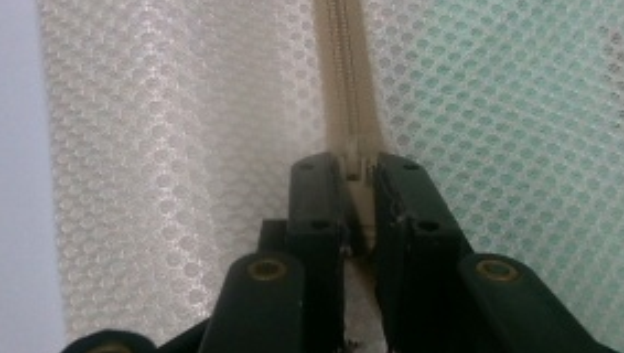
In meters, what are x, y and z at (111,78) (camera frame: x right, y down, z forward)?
(-0.052, -0.025, 0.122)

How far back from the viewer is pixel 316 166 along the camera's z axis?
9.5 cm

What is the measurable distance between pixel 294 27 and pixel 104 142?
0.056 m

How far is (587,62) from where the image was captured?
0.127 m

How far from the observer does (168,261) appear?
115 mm

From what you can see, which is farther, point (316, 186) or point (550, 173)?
point (550, 173)

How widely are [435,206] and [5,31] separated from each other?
120mm

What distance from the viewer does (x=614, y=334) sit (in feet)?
0.348

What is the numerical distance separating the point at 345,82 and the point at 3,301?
0.312ft

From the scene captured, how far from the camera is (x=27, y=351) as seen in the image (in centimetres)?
11.0

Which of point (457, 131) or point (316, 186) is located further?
point (457, 131)

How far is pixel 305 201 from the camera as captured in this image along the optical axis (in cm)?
8.3

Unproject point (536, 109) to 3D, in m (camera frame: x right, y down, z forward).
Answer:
(0.059, -0.018, 0.125)

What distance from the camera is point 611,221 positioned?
0.122 meters

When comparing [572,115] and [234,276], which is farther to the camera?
[572,115]

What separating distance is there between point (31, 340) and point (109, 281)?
0.070ft

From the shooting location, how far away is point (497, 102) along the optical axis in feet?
0.410

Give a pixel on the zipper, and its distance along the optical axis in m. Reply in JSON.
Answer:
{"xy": [336, 40], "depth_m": 0.112}
